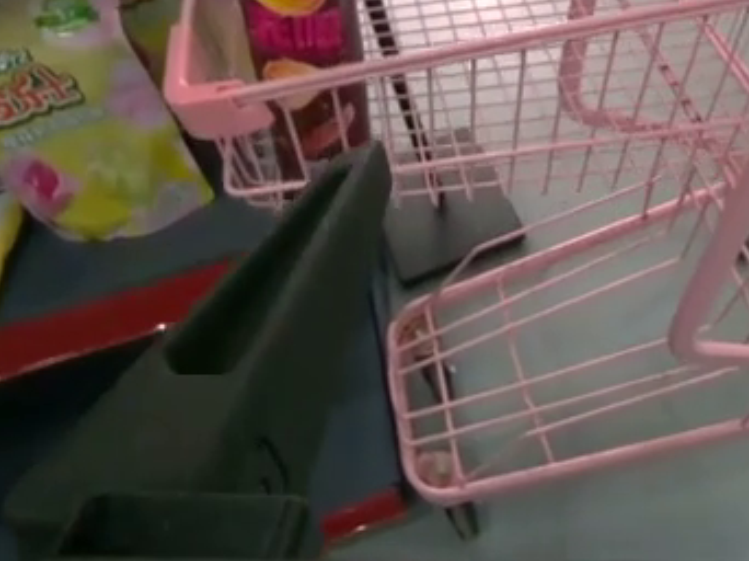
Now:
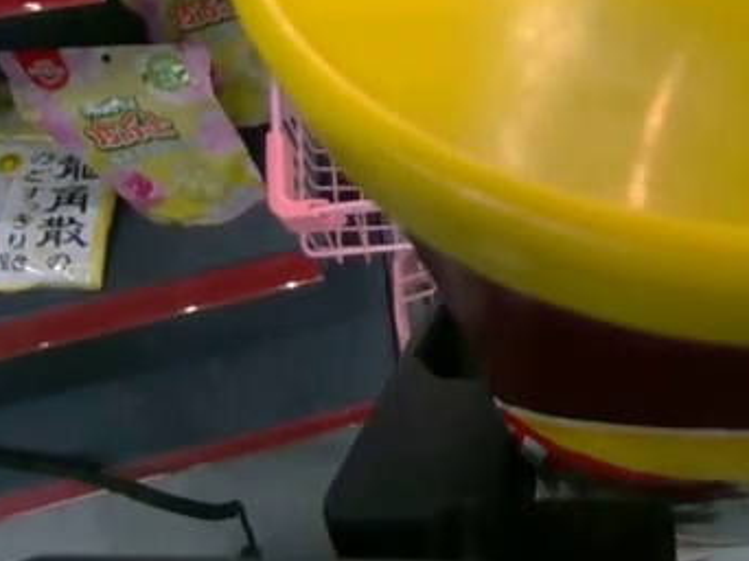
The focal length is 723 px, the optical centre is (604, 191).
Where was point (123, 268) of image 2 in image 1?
[20, 297]
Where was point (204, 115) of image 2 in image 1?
[115, 67]
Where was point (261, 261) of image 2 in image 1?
[195, 270]
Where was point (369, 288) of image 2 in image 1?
[358, 366]
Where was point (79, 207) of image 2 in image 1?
out of view
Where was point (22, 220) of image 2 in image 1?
out of view
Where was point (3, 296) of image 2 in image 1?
out of view
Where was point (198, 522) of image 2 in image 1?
out of view
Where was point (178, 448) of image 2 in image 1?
out of view
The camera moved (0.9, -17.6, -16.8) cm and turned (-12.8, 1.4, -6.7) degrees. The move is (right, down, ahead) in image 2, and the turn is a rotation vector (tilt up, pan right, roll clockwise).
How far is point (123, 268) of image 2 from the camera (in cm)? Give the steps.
Same point in image 1: (20, 297)
Lens distortion: small
Without the rotation = (20, 297) rotated by (12.8, -1.4, 6.7) degrees = (-11, 64)
Parallax in y = 64 - 268 = -204 px
Pixels from centre = 64 - 191 = -127 px
Depth = (focal length * move down - pixels from centre * move ahead) / parallax = (723 * (-17.6) - (-127) * (-16.8)) / (-204) = (-12724.8 - 2133.6) / (-204) = -14858.4 / (-204) = 72.8 cm
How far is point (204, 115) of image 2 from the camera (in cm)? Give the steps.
Same point in image 1: (115, 67)
Lens distortion: small
Without the rotation = (115, 67) rotated by (12.8, -1.4, 6.7) degrees = (79, -178)
Parallax in y = -178 - 115 = -293 px
Pixels from centre = -178 - 191 = -369 px
Depth = (focal length * move down - pixels from centre * move ahead) / parallax = (723 * (-17.6) - (-369) * (-16.8)) / (-293) = (-12724.8 - 6199.2) / (-293) = -18924 / (-293) = 64.6 cm
